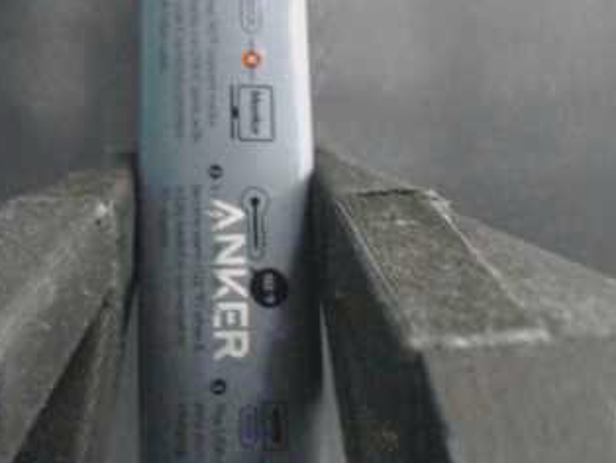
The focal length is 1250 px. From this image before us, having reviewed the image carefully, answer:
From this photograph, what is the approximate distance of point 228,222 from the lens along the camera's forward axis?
5.77 inches

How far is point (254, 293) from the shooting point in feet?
0.479

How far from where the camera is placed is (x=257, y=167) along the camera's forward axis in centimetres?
14.8

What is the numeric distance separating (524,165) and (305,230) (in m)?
0.130

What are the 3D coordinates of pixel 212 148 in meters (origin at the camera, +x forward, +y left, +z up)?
(0.148, 0.011, 0.010)

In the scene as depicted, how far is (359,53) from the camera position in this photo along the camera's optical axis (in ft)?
0.880

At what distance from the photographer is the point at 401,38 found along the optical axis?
0.883ft

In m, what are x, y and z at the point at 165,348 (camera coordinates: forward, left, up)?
(0.147, 0.017, -0.014)

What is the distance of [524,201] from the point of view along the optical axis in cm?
27.0

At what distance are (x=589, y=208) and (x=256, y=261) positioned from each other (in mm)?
142

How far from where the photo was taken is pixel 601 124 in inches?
10.73

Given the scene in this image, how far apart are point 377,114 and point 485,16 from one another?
3.2 centimetres

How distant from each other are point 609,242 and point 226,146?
0.475 feet

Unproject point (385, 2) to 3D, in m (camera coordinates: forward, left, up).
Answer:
(0.269, -0.017, 0.050)

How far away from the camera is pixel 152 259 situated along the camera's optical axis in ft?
0.488

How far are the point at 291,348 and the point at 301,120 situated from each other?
0.028 meters

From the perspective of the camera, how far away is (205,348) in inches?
5.71
